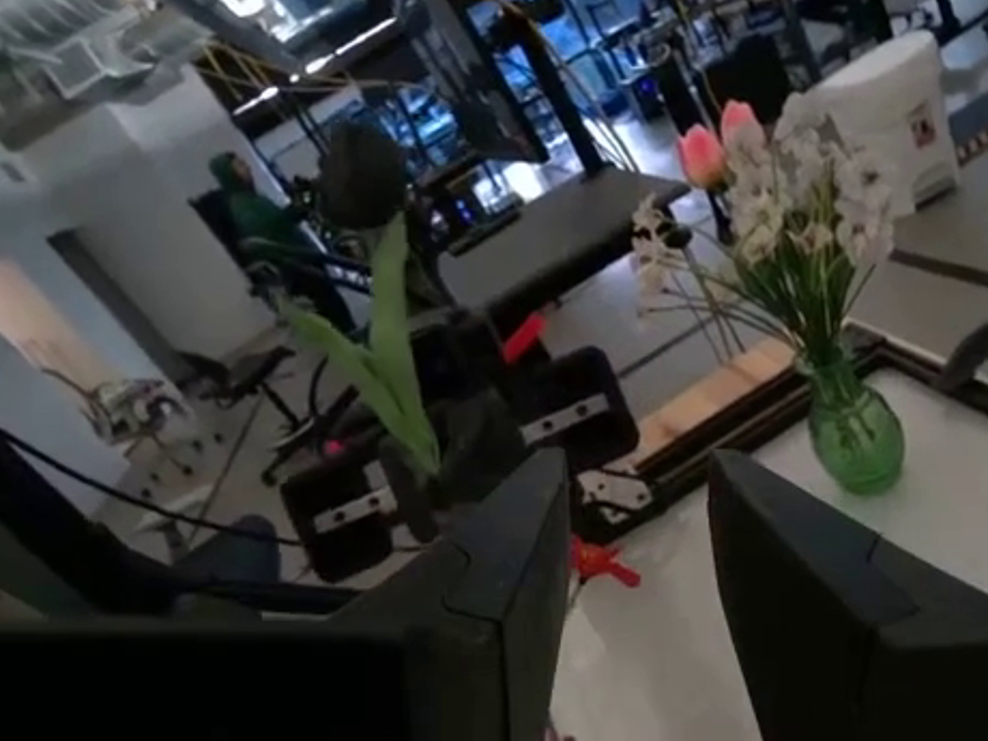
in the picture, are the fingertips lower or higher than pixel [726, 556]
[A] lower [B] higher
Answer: [B] higher
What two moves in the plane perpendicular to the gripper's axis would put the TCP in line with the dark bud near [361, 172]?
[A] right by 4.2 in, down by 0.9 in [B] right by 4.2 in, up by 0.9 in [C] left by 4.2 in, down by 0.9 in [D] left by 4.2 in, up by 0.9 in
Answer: [D] left by 4.2 in, up by 0.9 in
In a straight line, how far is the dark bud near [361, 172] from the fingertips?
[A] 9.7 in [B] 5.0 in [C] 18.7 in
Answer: [A] 9.7 in
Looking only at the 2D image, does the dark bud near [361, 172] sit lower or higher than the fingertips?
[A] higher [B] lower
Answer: [A] higher
